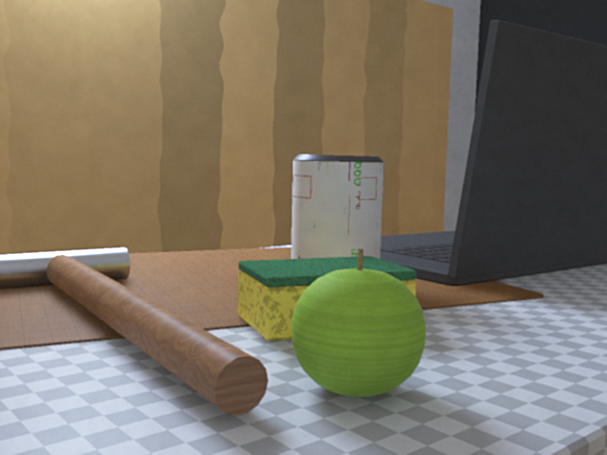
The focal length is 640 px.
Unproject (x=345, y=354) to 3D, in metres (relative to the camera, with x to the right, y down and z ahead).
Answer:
(0.018, 0.053, 0.269)

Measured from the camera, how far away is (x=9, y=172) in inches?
35.94

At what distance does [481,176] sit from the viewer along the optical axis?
53.3 centimetres

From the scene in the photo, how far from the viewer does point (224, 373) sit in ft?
0.84

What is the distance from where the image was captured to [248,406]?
26.5 cm

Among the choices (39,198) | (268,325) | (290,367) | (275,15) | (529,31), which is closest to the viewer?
(290,367)

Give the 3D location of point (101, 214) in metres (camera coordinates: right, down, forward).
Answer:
(-0.318, -0.020, 1.007)

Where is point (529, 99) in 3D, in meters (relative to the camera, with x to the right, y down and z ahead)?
(0.193, -0.110, 0.546)

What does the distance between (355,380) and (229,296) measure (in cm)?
23.4

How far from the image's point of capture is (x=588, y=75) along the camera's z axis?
589 millimetres

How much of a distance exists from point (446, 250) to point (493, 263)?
109 mm

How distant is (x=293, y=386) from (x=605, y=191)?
48.7 cm

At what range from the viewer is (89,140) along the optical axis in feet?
3.23

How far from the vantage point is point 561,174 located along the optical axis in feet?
1.98

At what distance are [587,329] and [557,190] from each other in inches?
8.43

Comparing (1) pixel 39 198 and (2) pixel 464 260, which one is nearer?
(2) pixel 464 260

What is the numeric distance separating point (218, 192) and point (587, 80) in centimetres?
69.4

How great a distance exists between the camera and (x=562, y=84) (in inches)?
22.41

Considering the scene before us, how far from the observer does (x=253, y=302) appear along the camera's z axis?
393 millimetres

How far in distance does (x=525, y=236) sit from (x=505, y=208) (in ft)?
0.16

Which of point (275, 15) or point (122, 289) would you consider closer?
point (122, 289)

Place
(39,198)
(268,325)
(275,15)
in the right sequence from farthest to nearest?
(275,15)
(39,198)
(268,325)
